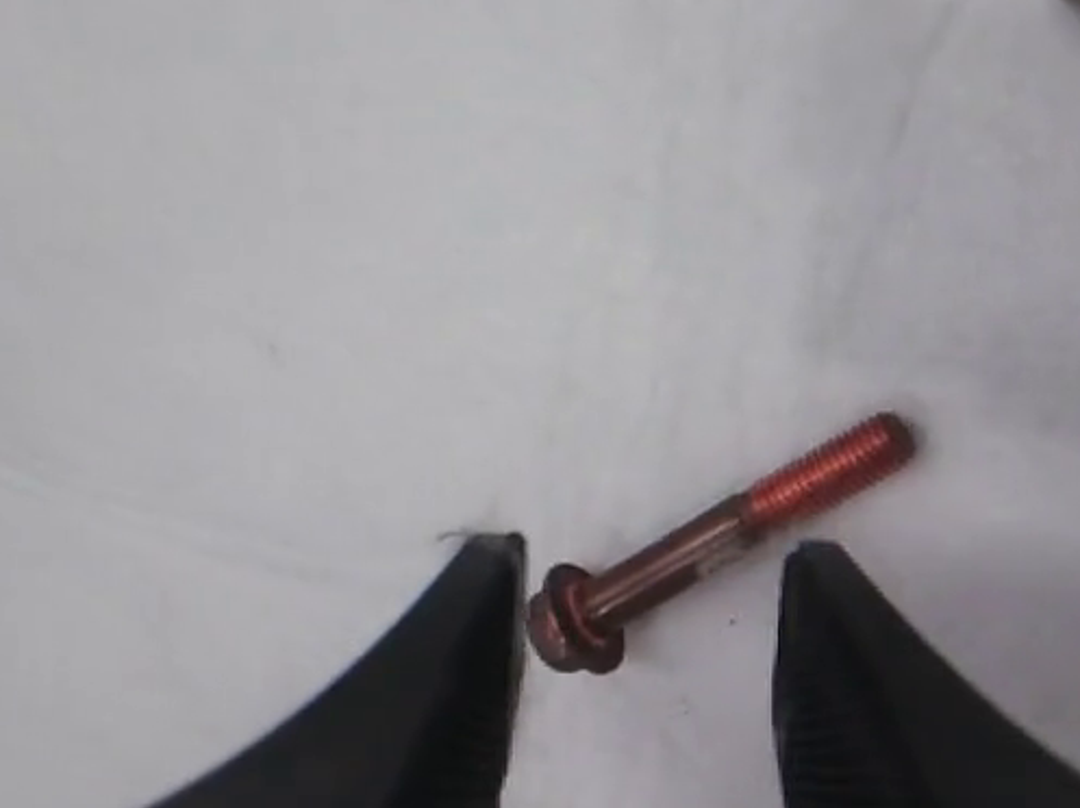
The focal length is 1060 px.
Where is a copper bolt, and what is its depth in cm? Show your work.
Location: (579, 615)
Endpoints: (538, 650), (871, 417)
Size in the image = sqrt((871 - 538)^2 + (650 - 417)^2) = 406 px
Physical size: about 7.1 cm
Distance = focal length * physical size / size in the image = 1060 * 7.1 / 406 = 18.5 cm
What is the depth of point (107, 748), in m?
0.26
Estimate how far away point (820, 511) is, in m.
0.17
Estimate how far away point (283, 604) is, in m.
0.23
